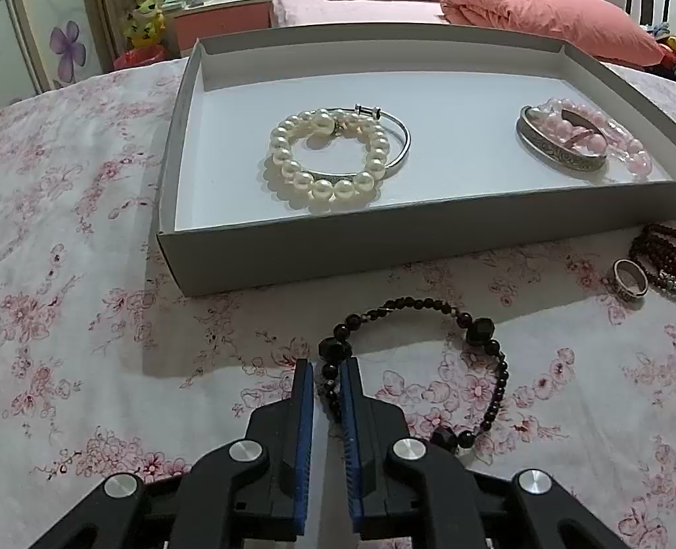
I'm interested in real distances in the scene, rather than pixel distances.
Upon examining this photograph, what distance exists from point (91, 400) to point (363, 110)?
20.4cm

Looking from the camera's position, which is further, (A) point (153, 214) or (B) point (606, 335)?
(A) point (153, 214)

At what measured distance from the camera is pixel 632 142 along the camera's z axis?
0.698 feet

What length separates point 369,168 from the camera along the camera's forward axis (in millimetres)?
183

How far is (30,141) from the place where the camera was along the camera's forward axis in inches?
9.26

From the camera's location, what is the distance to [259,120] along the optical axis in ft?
0.749

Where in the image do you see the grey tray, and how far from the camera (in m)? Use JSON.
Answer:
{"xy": [433, 244], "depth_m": 0.151}

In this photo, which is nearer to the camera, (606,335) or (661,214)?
(606,335)

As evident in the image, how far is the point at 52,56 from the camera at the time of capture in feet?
3.594

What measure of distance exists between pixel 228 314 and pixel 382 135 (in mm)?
120

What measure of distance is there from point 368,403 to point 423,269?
0.074 meters

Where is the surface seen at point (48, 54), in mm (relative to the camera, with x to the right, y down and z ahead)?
(-1078, -825, 1065)

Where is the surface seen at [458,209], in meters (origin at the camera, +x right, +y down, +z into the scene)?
(0.042, -0.023, 0.137)

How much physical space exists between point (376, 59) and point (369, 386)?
0.823ft

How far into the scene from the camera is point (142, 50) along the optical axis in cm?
158.7

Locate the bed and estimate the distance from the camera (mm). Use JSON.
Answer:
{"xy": [393, 9], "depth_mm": 1350}

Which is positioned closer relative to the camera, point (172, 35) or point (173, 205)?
point (173, 205)

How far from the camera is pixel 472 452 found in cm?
11.4

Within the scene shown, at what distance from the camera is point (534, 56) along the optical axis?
29.7cm
